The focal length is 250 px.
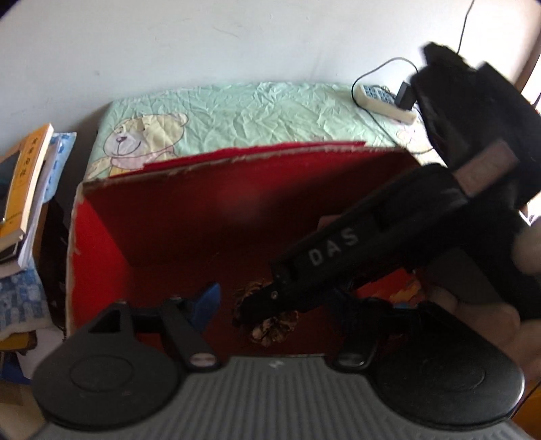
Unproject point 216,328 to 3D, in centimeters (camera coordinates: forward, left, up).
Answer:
(21.0, 5.7, -9.4)

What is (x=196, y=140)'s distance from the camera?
1.177ft

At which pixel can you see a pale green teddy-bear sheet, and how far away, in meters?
[236,115], 0.417 meters

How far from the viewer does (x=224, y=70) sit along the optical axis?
465mm

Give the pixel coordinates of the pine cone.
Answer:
(270, 326)

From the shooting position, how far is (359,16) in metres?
0.43

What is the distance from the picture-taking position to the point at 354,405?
4.4 cm

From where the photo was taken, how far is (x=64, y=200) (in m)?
0.50

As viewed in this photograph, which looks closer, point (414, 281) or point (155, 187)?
point (155, 187)

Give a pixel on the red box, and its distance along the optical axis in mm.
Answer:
[101, 243], 152 mm

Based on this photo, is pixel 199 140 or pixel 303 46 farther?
pixel 303 46

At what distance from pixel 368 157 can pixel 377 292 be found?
12.4 centimetres

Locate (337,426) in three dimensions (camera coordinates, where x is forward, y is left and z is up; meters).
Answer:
(0.038, -0.012, -0.041)

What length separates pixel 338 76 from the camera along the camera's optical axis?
56.8cm

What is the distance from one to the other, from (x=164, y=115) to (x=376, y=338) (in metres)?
0.46

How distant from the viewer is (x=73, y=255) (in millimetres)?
102

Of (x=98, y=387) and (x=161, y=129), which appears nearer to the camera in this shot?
(x=98, y=387)

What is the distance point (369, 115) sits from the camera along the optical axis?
511mm

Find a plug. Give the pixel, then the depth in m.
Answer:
(385, 100), 0.521 m

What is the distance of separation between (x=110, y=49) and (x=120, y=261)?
43.7cm

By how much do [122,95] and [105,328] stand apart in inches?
21.01
